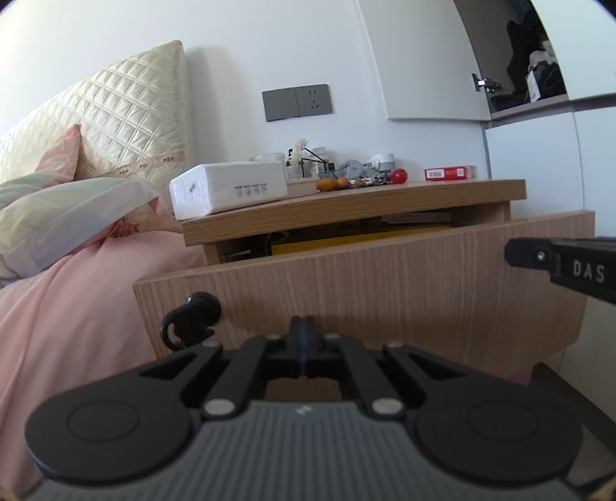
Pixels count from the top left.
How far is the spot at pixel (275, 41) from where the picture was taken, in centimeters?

61.6

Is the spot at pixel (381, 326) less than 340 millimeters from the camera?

Yes

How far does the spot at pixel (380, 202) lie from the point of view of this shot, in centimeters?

26.7

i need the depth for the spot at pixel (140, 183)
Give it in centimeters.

39.6

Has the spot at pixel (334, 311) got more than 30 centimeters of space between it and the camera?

No

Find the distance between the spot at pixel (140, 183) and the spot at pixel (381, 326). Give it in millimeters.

423

